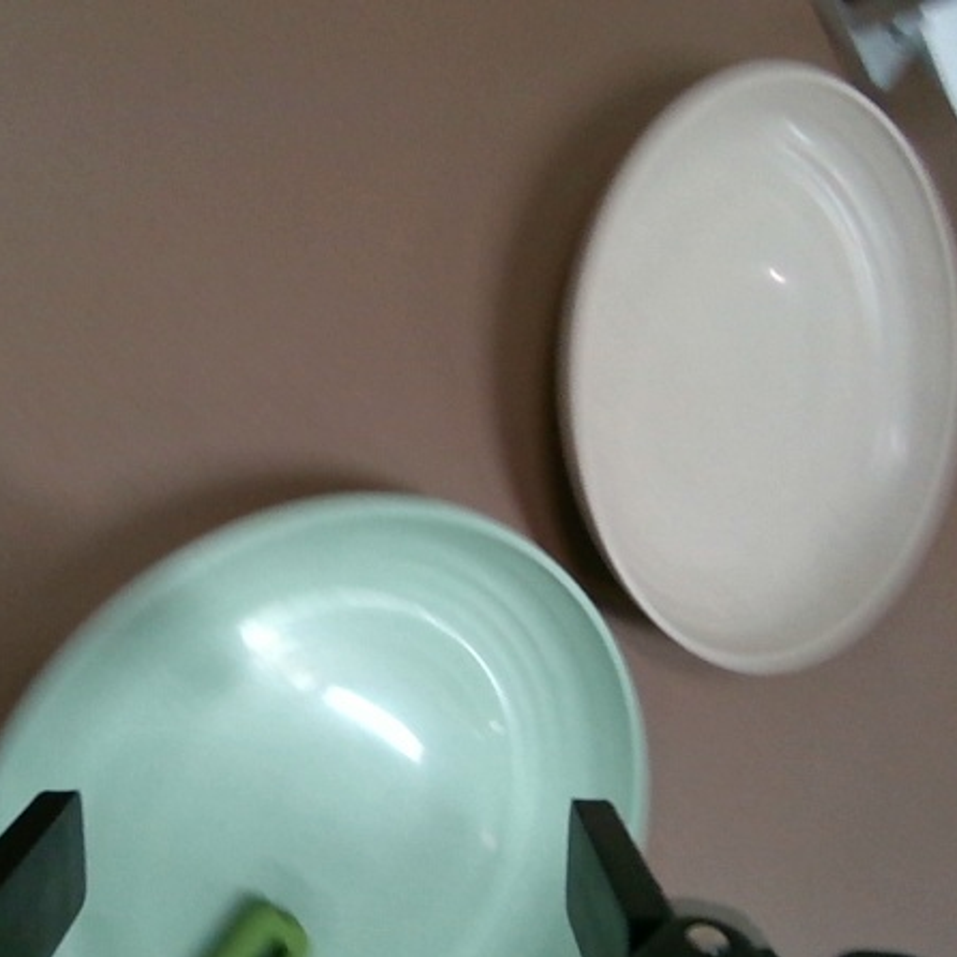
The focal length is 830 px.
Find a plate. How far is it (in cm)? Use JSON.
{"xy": [767, 363], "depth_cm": 30.7}
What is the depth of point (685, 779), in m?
0.315
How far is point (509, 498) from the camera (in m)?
0.261
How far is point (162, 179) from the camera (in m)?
0.201
